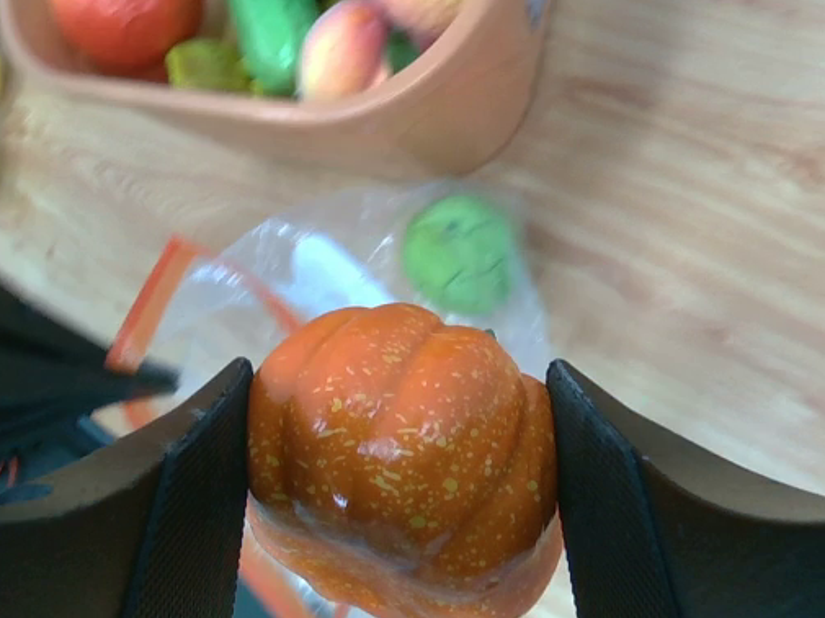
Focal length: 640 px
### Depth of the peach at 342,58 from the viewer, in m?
Around 0.285m.

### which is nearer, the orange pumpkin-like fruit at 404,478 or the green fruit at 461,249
The orange pumpkin-like fruit is closest.

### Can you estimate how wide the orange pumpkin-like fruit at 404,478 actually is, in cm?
Maybe 6.5cm.

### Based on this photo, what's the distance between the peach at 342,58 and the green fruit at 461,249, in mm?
approx 115mm

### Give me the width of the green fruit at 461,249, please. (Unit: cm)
roughly 6.2cm

